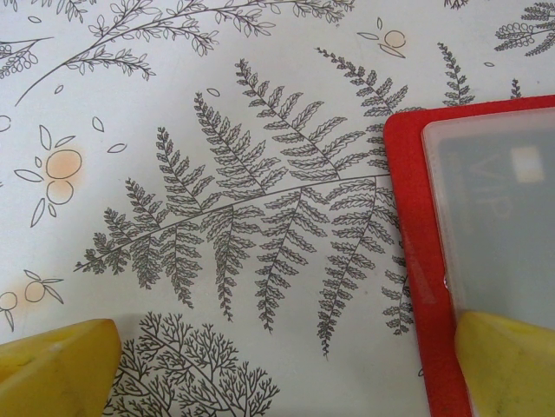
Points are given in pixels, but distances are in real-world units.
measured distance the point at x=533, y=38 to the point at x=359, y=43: 2.4 inches
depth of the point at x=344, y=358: 3.9 inches
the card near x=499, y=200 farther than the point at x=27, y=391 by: 1.5 inches
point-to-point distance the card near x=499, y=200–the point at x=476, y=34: 2.5 inches
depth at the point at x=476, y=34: 4.7 inches
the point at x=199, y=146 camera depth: 4.6 inches
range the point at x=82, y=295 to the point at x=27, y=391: 1.9 inches
